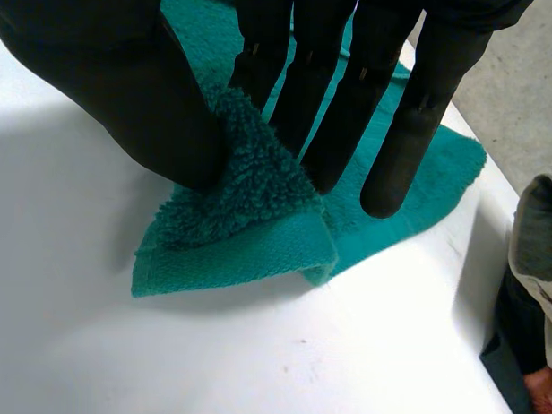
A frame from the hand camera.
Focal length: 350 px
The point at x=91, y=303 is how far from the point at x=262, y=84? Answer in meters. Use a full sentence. The 3D distance between the point at x=262, y=84 and the point at x=91, y=303 comes to 0.094m.
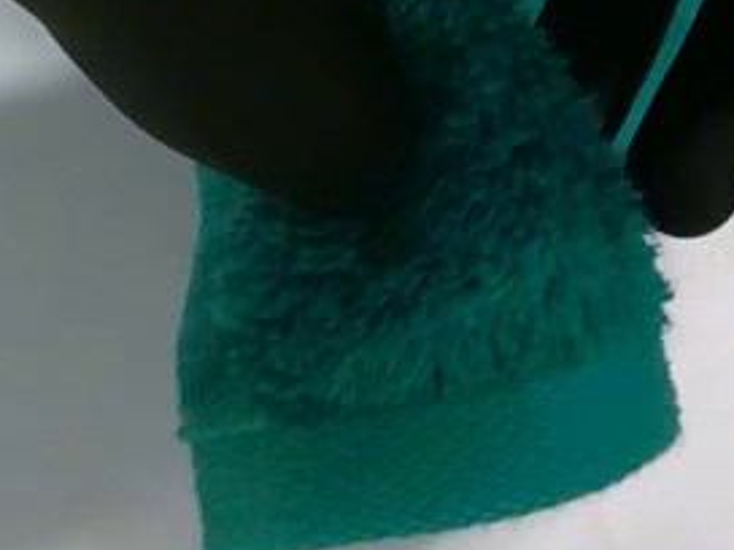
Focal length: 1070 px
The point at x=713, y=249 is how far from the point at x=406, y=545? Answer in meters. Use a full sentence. The 3D distance between the point at x=406, y=545 and the point at x=713, y=249 comes to 0.121m.
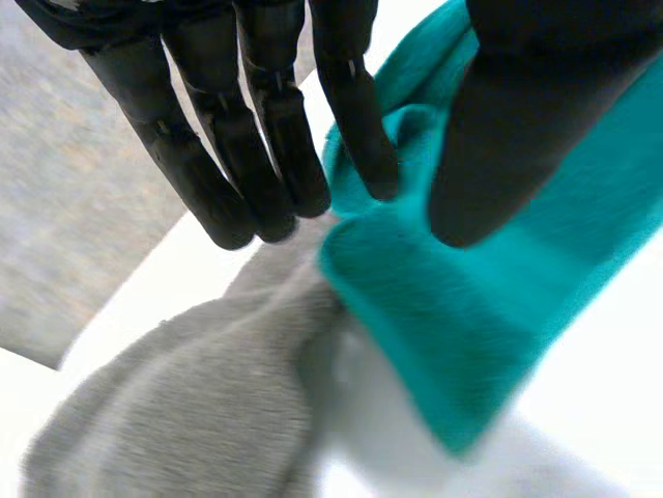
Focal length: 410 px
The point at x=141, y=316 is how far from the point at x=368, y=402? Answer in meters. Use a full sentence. The 3D distance between the point at x=368, y=402 and the point at x=141, y=316 comes to 0.375m.
